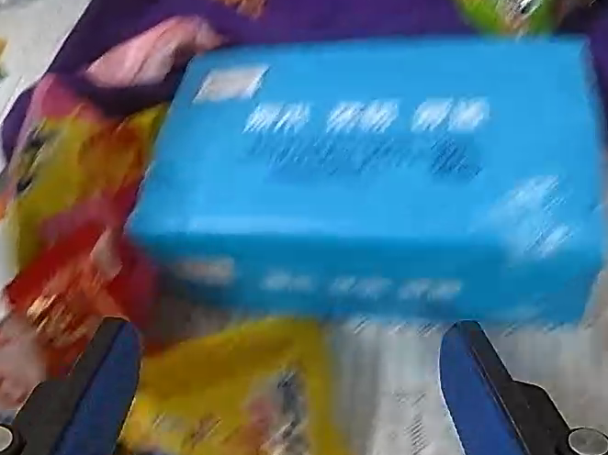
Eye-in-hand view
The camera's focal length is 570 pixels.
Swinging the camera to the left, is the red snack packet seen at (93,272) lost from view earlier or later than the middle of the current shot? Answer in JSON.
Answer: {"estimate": "later"}
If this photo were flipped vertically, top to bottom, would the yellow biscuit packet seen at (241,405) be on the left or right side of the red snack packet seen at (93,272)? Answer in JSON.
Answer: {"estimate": "right"}
